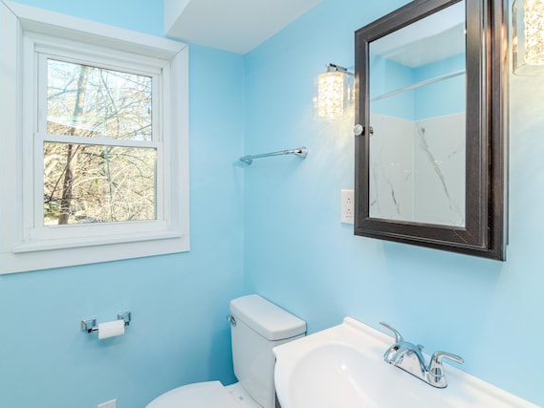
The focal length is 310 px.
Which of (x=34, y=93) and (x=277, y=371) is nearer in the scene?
(x=277, y=371)

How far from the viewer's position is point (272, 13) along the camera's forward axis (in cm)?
139

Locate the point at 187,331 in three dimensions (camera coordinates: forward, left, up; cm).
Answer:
(168, 47, -70)

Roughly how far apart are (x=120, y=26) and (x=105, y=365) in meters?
1.64

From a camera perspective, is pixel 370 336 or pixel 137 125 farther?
pixel 137 125

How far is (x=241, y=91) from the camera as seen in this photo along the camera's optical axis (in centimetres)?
184

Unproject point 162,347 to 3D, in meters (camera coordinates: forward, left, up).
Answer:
(1.60, 0.58, -0.76)

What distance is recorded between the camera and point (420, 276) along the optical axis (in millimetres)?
963

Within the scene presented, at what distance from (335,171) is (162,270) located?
103cm

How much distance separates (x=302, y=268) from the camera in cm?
142

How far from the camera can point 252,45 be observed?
1710 mm

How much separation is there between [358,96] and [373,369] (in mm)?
874

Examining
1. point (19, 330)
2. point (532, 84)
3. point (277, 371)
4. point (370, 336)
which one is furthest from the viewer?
point (19, 330)

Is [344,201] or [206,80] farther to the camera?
[206,80]

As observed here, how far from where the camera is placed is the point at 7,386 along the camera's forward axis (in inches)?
48.6

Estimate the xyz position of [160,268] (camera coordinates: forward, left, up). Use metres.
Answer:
(1.59, 0.59, -0.34)

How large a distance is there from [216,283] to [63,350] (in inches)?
30.7

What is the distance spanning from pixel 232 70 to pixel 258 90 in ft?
0.79

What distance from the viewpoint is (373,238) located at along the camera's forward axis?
3.37 feet

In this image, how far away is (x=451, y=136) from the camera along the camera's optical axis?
2.77ft

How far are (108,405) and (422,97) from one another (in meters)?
1.86

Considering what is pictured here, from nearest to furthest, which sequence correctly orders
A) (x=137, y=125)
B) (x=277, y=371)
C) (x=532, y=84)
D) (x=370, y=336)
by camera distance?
(x=532, y=84) → (x=277, y=371) → (x=370, y=336) → (x=137, y=125)

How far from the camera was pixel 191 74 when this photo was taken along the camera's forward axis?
1.66m
